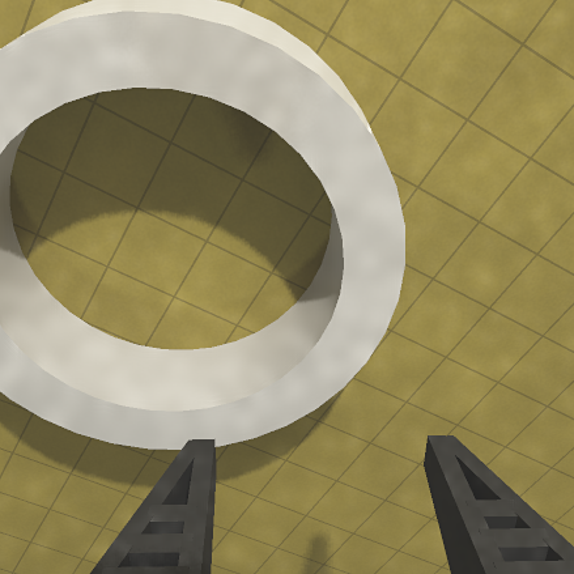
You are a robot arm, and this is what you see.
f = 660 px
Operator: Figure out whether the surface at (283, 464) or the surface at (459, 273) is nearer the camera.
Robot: the surface at (459, 273)
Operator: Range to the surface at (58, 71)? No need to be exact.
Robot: 11 cm
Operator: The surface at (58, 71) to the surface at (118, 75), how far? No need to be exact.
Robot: 1 cm
